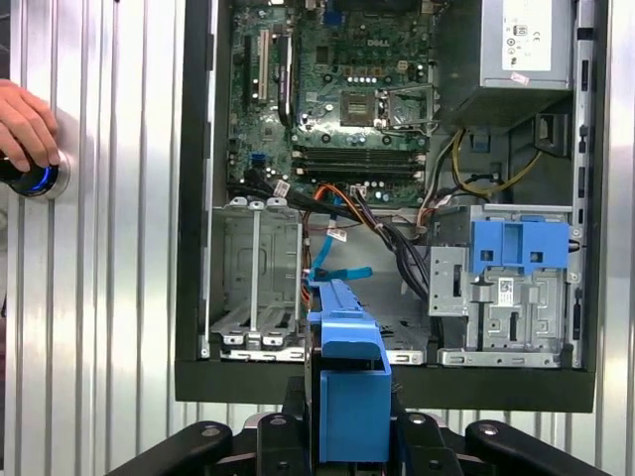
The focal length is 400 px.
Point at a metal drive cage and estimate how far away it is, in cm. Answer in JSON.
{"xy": [451, 302], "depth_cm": 34.1}
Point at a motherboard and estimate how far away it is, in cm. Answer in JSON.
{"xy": [337, 89], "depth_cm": 48.6}
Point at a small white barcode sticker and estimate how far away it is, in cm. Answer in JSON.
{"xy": [505, 288], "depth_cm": 33.9}
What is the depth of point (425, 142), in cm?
48.6
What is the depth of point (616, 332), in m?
0.505
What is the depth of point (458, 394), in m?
0.332
